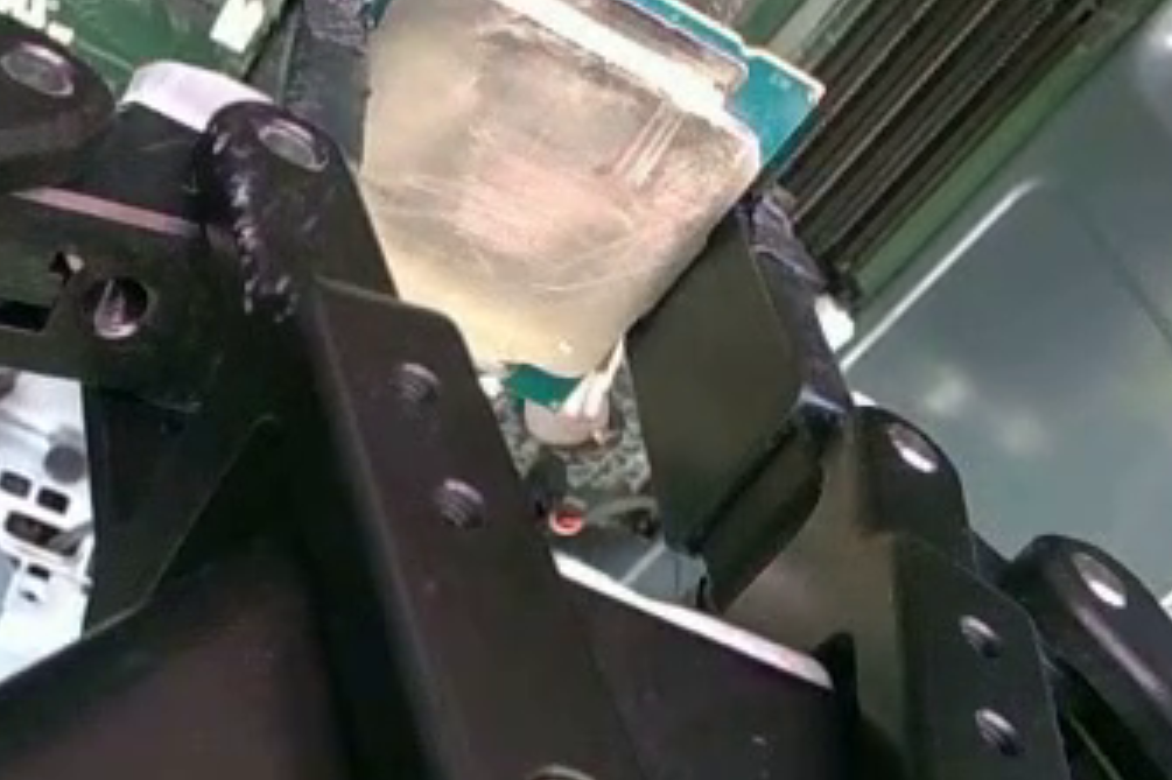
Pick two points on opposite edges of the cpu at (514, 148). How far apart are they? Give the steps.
True size ≈ 4.0 cm
Opposite edges: (370, 64), (693, 253)
Apparent size = √((693 − 370)² + (253 − 64)²) = 374 px
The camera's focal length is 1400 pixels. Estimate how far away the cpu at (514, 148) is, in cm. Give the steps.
Distance = focal length × true size ÷ apparent size = 1400 × 4.0 ÷ 374 = 15.0 cm
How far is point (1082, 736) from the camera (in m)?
0.104
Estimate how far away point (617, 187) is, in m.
0.146
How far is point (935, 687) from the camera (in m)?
0.085
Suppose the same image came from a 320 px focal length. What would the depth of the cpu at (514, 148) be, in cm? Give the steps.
Distance = focal length × true size ÷ apparent size = 320 × 4.0 ÷ 374 = 3.4 cm
